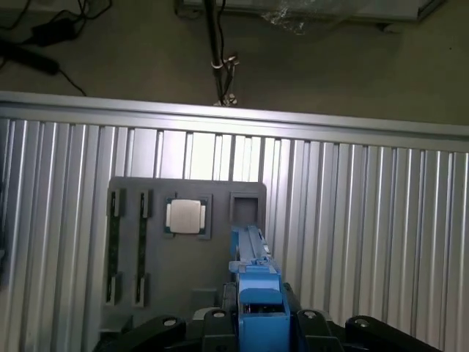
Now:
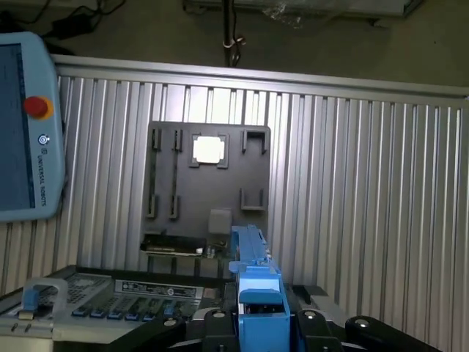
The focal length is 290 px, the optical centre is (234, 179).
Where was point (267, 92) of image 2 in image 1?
[262, 137]
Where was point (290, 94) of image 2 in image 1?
[292, 139]
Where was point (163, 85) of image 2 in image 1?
[129, 129]
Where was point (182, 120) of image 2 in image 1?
[153, 175]
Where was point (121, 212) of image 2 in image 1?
[75, 293]
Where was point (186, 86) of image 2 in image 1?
[158, 130]
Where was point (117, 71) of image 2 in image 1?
[70, 111]
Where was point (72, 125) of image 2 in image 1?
[13, 182]
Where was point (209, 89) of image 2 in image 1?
[187, 133]
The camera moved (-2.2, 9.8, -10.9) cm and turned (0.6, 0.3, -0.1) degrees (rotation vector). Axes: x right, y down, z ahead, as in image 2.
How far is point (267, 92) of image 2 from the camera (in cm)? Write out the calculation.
In image 1: (262, 137)
Lens distortion: small
With the camera's turn undone = (262, 137) rotated by (-0.6, -0.3, 0.1) degrees = (260, 140)
Parallax in y = 140 - 92 = 48 px
Pixels from centre = 140 - 179 = -39 px
Depth = (focal length * move down - pixels from centre * move ahead) / parallax = (290 * 9.8 - (-39) * (-10.9)) / 48 = (2842 - 425.1) / 48 = 2416.9 / 48 = 50.4 cm
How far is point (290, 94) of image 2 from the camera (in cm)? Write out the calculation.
In image 1: (292, 139)
Lens distortion: small
With the camera's turn undone = (292, 139) rotated by (-0.6, -0.3, 0.1) degrees = (290, 142)
Parallax in y = 142 - 94 = 48 px
Pixels from centre = 142 - 179 = -37 px
Depth = (focal length * move down - pixels from centre * move ahead) / parallax = (290 * 9.8 - (-37) * (-10.9)) / 48 = (2842 - 403.3) / 48 = 2438.7 / 48 = 50.8 cm
